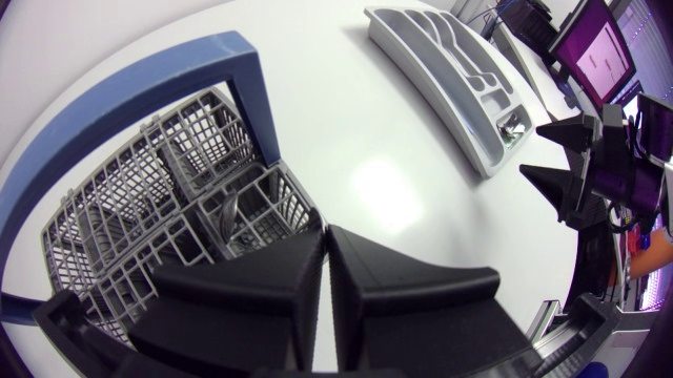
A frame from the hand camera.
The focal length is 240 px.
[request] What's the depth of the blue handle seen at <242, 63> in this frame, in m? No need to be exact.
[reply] 0.06 meters
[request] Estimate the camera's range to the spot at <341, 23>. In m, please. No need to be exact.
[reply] 0.41 meters
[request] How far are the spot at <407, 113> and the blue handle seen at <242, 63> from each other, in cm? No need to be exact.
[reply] 32 centimeters
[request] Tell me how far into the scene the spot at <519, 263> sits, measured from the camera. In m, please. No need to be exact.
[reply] 0.28 meters
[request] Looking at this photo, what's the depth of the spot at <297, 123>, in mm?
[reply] 298 millimeters
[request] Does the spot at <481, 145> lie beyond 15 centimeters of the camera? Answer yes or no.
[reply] yes
